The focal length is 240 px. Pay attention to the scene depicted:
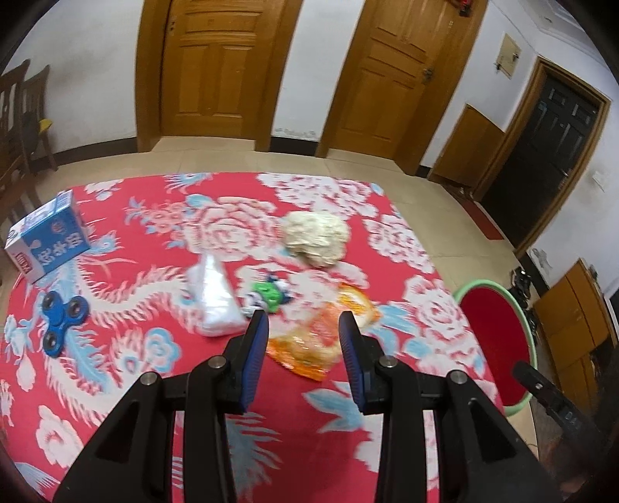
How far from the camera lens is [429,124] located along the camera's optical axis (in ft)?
5.25

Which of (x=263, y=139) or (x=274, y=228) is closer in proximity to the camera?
(x=274, y=228)

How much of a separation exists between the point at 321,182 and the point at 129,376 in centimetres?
35.6

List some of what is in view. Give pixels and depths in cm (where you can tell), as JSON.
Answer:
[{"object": "small green toy", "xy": [267, 293], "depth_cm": 19.2}, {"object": "blue carton", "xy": [46, 236]}, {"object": "orange snack wrapper", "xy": [313, 344], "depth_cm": 17.1}, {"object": "red flowered tablecloth", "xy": [387, 247], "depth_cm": 29.8}, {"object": "blue fidget spinner", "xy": [62, 321]}, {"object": "clear plastic bag", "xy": [212, 302]}]

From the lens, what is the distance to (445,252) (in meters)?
1.30

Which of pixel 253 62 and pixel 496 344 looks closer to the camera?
pixel 496 344

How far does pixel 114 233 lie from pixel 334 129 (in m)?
1.67

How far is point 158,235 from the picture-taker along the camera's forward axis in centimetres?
22.6

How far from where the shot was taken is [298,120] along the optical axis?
1.44m

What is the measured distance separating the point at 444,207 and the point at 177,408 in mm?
2112

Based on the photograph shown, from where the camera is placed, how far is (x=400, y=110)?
168.1cm

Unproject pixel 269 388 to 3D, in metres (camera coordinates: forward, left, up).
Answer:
(0.159, 0.028, -0.100)

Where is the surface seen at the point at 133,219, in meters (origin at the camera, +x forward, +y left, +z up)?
(0.231, 0.211, 0.044)

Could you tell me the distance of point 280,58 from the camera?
106.2 cm

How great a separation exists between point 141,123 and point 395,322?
1.82m

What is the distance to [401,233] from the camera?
328 millimetres

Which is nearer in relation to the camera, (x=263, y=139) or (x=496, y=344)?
(x=496, y=344)

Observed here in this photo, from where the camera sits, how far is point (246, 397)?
0.07 meters
